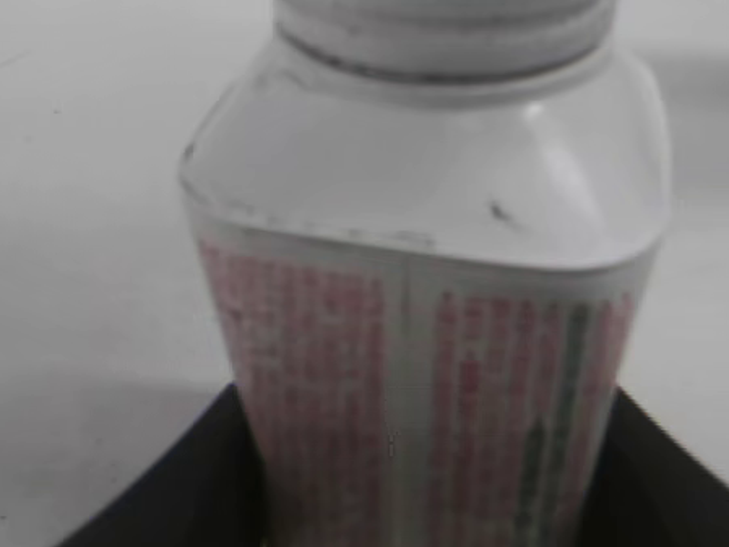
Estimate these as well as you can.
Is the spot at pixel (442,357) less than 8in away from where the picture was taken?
Yes.

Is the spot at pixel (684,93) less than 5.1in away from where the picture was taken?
No.

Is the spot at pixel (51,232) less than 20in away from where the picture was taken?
Yes.

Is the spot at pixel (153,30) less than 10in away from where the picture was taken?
No.

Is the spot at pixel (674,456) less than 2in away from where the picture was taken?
No.

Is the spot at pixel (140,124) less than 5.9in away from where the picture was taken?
No.

